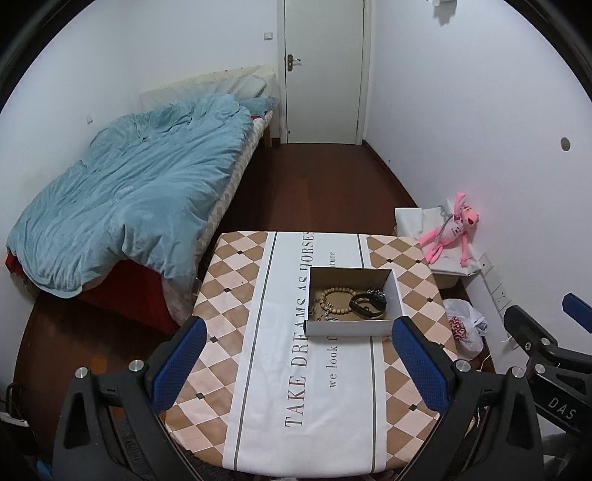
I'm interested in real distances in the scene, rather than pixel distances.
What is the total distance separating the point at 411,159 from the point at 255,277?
4.623ft

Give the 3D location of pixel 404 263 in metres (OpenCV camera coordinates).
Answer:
(0.277, 0.032, 0.538)

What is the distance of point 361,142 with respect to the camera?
2.313 m

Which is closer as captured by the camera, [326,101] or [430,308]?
[430,308]

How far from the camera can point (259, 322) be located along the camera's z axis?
43.3 centimetres

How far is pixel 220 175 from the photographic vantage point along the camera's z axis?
71.6 centimetres

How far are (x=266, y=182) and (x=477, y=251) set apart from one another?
150.0cm

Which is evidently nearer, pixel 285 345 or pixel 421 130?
pixel 285 345

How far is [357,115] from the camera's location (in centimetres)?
207.9

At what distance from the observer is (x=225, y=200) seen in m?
0.784

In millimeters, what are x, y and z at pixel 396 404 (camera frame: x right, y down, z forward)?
(175, 270, 306)

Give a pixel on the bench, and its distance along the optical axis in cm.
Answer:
[259, 370], 36.3 cm

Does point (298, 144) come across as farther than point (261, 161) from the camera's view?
Yes

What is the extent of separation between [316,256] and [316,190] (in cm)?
116.6

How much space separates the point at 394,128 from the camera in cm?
152.3

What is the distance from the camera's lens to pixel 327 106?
2.020 metres

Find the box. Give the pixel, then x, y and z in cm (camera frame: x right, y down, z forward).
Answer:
(350,328), at (9.4, 13.5, 37.8)

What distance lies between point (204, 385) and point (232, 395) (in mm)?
57

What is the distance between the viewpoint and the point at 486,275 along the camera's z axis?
72.3cm

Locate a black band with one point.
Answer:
[368,305]
